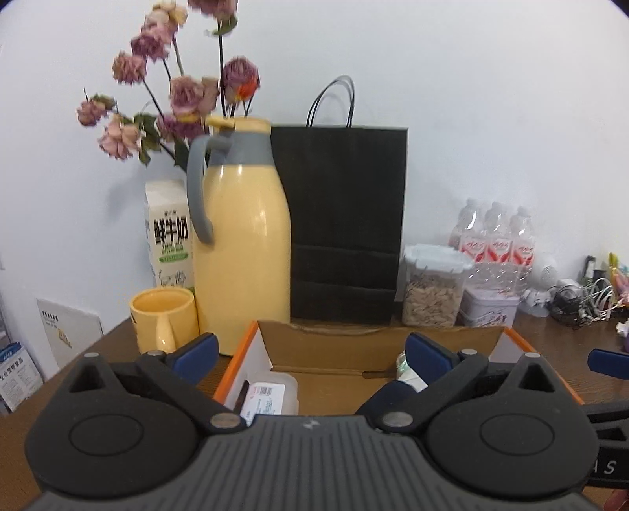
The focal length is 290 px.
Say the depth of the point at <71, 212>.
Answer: 0.654 meters
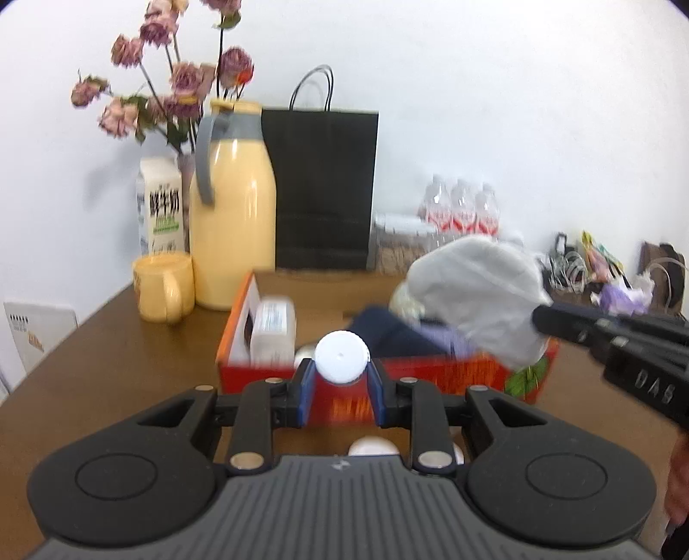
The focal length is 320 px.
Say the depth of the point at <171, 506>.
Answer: 0.041 meters
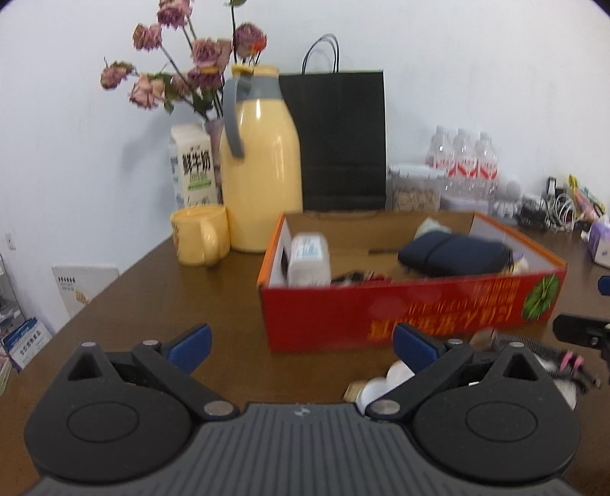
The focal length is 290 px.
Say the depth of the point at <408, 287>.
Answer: 0.212 meters
